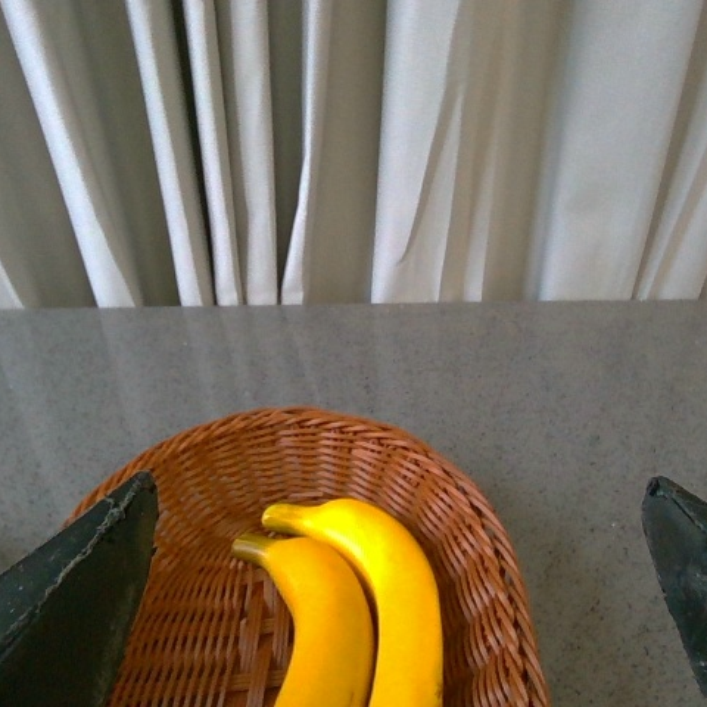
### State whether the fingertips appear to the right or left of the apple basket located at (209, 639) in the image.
Right

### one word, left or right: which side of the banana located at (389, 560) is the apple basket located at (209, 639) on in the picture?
Left

